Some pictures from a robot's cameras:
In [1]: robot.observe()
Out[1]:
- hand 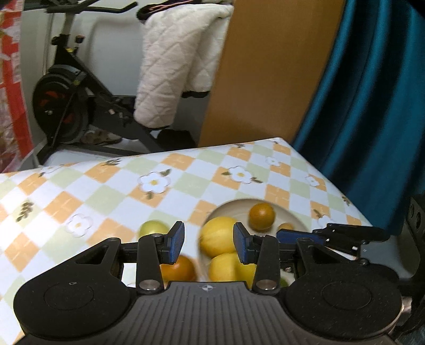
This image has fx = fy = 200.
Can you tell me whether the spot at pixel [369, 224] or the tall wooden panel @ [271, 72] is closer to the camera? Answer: The spot at pixel [369, 224]
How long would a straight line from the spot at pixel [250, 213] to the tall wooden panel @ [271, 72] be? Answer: Roughly 42.0 centimeters
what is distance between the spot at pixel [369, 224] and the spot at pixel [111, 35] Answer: Roughly 146.0 centimeters
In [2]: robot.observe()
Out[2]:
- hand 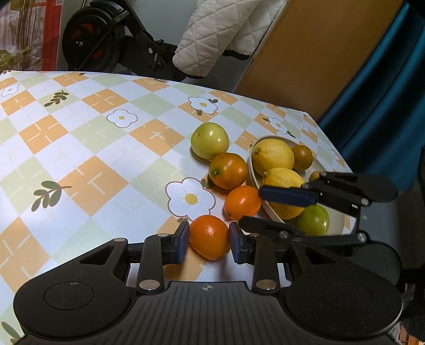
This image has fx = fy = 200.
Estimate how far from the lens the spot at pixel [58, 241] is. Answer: Roughly 12.9 centimeters
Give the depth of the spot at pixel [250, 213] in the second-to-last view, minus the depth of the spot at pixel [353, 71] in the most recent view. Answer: -15.1 centimeters
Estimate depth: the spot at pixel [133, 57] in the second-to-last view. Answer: Roughly 95.0 centimeters
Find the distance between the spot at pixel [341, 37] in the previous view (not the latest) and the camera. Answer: Roughly 36.9 centimeters
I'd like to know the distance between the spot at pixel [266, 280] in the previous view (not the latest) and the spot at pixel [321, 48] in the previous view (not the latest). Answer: Roughly 63.0 centimeters
